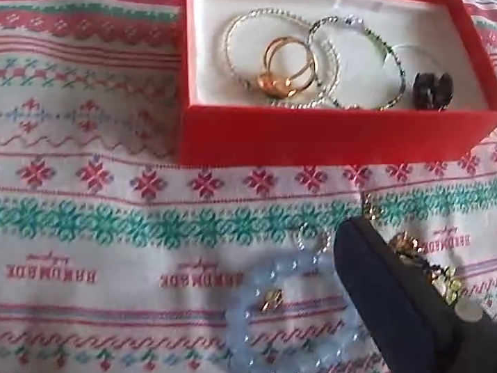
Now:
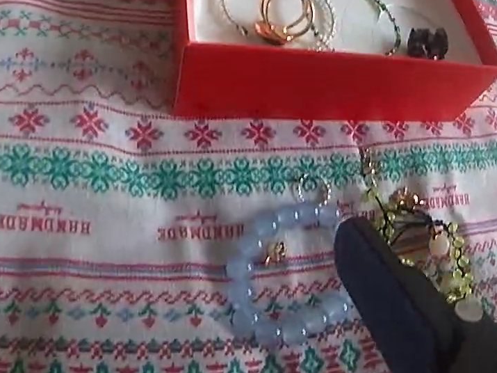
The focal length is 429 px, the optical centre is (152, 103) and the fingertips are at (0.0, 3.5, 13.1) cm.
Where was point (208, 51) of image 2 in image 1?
[209, 114]
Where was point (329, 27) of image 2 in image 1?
[333, 75]
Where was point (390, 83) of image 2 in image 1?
[393, 131]
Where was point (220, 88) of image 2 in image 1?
[221, 145]
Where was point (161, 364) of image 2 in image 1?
out of view
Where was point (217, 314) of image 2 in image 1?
[215, 358]
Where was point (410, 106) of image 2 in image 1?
[413, 150]
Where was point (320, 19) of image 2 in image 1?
[324, 67]
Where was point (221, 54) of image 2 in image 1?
[223, 116]
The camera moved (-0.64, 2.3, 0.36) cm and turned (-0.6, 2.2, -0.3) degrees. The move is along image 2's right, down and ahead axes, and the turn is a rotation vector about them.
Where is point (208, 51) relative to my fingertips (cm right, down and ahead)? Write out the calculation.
Match in image 1: (209, 114)
Lens distortion: small
With the camera's turn undone = (209, 114) rotated by (0.6, -2.2, 0.3) degrees = (192, 110)
Shift in y = 110 - 51 = 59 px
Pixels from centre = 110 - 103 = 7 px
Depth = (focal length * move down - pixels from centre * move ahead) / shift = (429 * 2.3 - 7 * 0.36) / 59 = (986.7 - 2.52) / 59 = 984.18 / 59 = 16.7 cm
Right of the camera = (x - centre x) * depth / focal length = (208 - 152) * 16.7 / 429 = 2.2 cm
Down from the camera = (y - centre y) * depth / focal length = (51 - 103) * 16.7 / 429 = -2.0 cm
From the fingertips = (right, down, depth) - fingertips = (2.2, -2.0, 16.7) - (0.0, 3.5, 13.1) = (2.2, -5.5, 3.6) cm
Between the fingers? no
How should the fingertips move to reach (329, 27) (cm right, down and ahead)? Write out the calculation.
Match in image 1: (333, 75)
Lens distortion: too large to triangulate
Depth ≈ 20.4 cm
Right of the camera ≈ 9.0 cm
Down from the camera ≈ -3.9 cm
From the fingertips = (right, down, depth) - fingertips = (9.0, -3.9, 20.4) - (0.0, 3.5, 13.1) = (9.0, -7.4, 7.3) cm
Between the fingers? no
